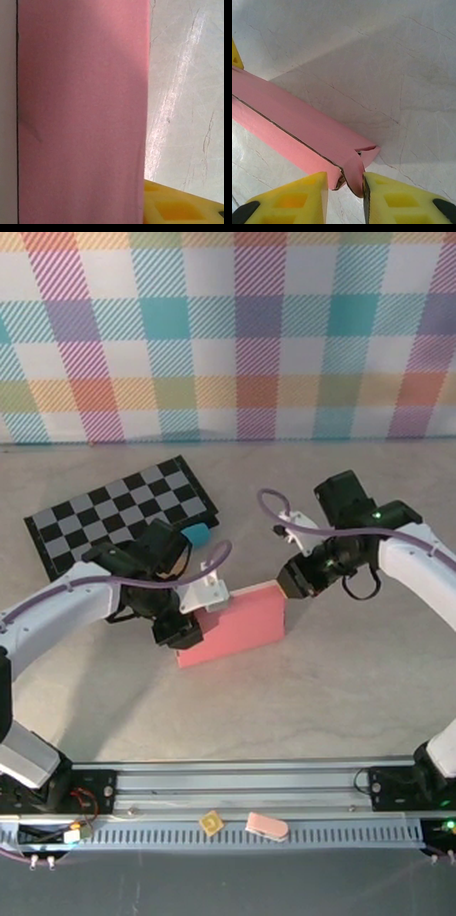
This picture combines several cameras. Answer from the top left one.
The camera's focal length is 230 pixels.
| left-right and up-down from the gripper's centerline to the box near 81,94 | Right by 0.0 centimeters; up by 4.9 centimeters |
